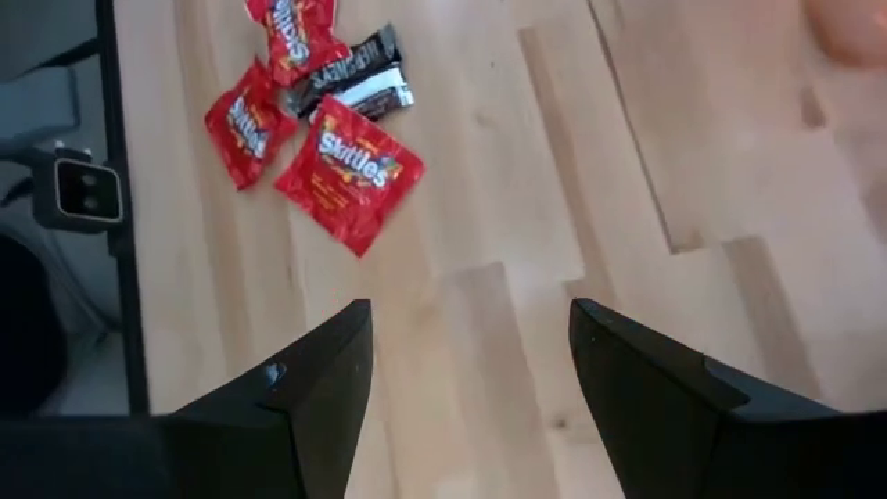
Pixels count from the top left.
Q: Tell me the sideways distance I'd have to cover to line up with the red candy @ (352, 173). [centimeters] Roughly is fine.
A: 7 to the left
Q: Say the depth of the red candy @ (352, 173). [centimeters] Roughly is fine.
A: 29
